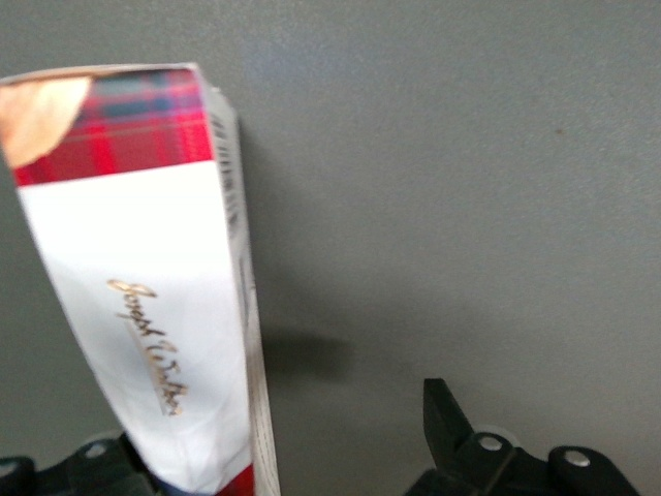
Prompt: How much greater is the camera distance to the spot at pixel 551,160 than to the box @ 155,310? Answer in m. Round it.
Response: about 0.08 m

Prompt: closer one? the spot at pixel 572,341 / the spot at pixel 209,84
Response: the spot at pixel 209,84

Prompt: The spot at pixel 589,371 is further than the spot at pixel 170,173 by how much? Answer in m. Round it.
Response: about 0.11 m

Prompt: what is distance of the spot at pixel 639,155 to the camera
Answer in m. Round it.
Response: about 0.17 m

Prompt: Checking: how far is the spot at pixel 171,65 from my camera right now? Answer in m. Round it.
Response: about 0.15 m

